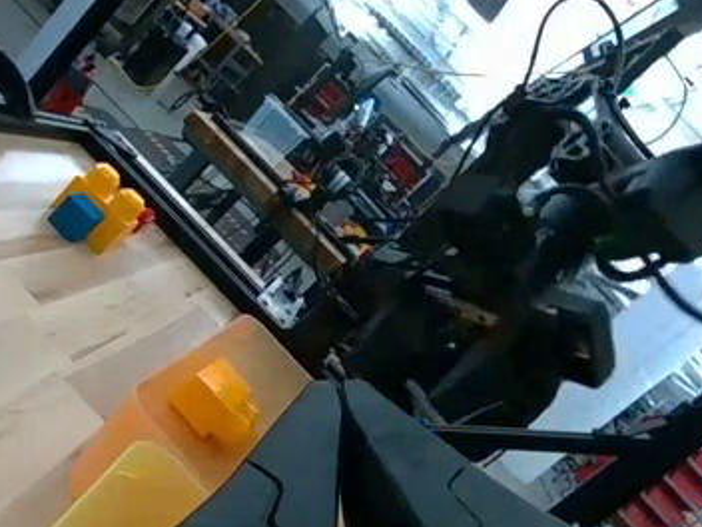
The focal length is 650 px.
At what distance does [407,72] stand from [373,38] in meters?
0.348

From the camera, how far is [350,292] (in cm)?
75.7

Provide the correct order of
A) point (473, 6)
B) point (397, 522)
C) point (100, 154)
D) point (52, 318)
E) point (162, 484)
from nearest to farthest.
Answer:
point (397, 522) → point (162, 484) → point (52, 318) → point (100, 154) → point (473, 6)

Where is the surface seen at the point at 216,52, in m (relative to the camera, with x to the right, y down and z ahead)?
(-0.990, -1.531, 4.729)

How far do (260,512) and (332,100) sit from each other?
4.536 metres

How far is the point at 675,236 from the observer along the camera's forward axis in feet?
1.308

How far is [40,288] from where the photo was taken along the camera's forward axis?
1.443 ft

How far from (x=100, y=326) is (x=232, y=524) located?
447mm

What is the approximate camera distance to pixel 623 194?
415 millimetres

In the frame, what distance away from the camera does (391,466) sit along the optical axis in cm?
7.5

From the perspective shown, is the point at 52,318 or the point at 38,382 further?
the point at 52,318

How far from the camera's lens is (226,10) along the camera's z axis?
186.26 inches

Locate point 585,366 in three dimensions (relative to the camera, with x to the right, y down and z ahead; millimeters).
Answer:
(136, 61, 392)

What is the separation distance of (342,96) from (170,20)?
4.656 feet

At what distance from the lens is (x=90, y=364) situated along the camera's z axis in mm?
420

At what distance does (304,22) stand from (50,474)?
475.6 centimetres

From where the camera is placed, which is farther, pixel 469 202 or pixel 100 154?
pixel 100 154

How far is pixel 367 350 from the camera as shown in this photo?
46.7 cm

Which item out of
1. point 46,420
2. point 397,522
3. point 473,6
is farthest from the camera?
point 473,6

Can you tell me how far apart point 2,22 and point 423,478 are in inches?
200.99

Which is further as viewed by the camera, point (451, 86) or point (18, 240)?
point (451, 86)

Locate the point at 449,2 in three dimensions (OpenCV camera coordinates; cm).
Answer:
(67.6, -181.9, 473.3)

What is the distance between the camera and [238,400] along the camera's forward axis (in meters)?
0.492
